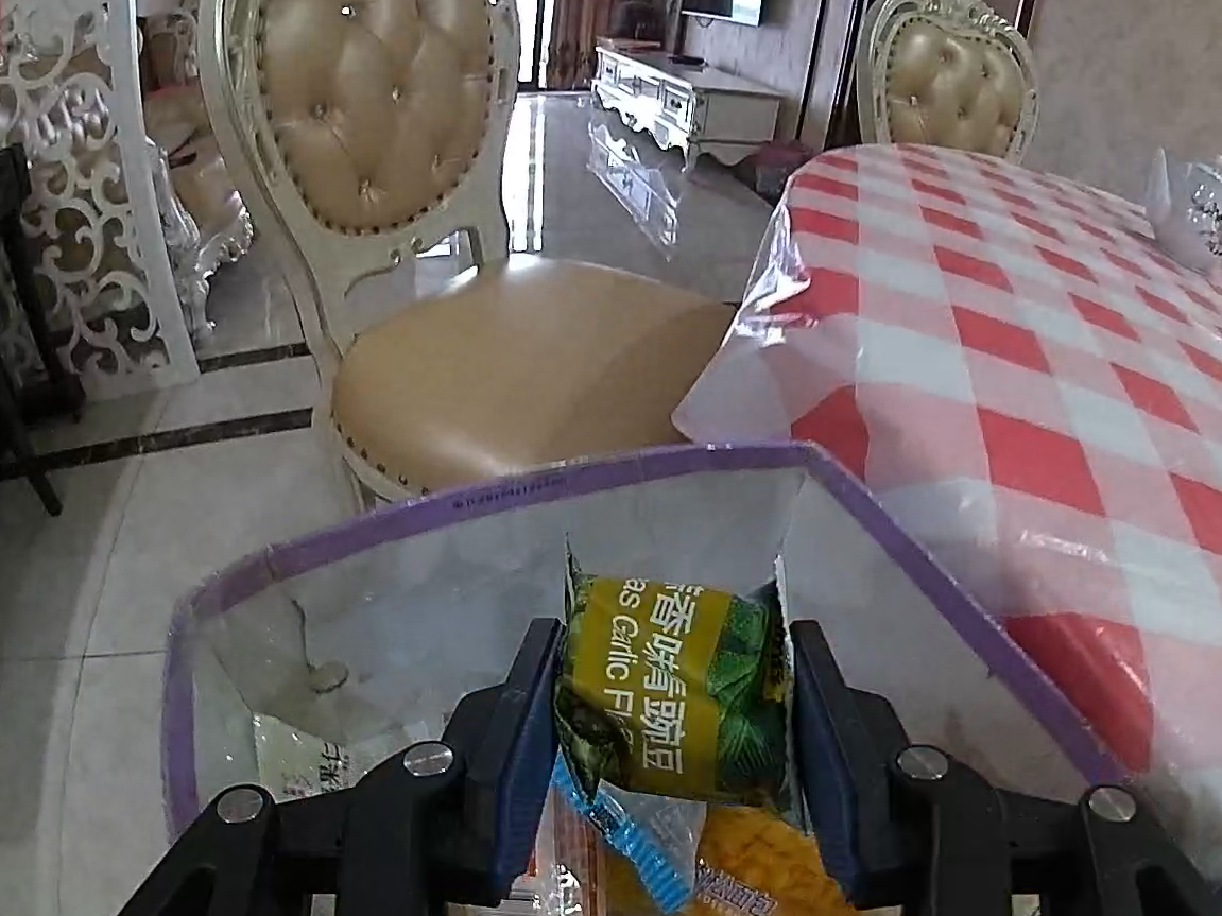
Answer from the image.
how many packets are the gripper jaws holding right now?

Just one

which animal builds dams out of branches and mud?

Beavers build dams out of branches and mud.

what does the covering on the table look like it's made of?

It looks like shiny plastic.

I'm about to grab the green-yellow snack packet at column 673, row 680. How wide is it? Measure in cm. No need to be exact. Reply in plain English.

The green-yellow snack packet at column 673, row 680 is approximately 4 cm in width.

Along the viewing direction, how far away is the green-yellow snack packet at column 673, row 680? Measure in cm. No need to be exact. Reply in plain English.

The green-yellow snack packet at column 673, row 680 has a depth from the camera of 10 cm.

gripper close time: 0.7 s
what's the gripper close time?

The gripper close time is 0.7 s.

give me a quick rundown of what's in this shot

A black gripper is holding a small snack packet over an open bin with a purple rim, which has more packets inside. Behind it are ornate chairs with tan tufted backs and a table with a red and white checked cover. A white carved cabinet stands further back on a shiny tiled floor.

